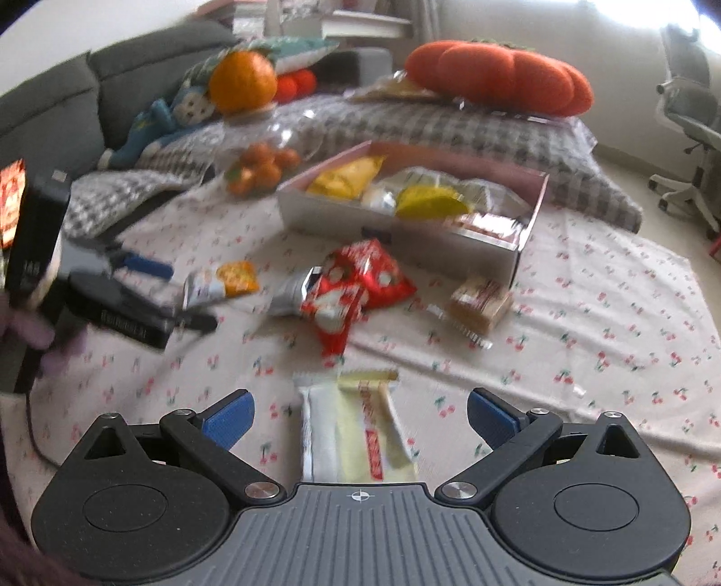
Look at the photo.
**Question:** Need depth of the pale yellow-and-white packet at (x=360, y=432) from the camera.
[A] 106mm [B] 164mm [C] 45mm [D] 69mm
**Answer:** [B] 164mm

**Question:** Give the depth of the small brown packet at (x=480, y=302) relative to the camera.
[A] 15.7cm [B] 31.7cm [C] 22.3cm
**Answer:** [C] 22.3cm

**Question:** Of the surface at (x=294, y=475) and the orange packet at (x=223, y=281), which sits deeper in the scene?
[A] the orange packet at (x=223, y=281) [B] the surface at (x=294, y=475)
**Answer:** [A] the orange packet at (x=223, y=281)

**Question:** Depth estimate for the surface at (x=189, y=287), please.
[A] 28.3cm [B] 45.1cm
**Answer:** [A] 28.3cm

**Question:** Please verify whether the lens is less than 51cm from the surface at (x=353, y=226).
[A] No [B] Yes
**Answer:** [B] Yes

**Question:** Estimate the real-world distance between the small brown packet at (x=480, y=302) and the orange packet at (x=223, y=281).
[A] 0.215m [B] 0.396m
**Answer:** [A] 0.215m

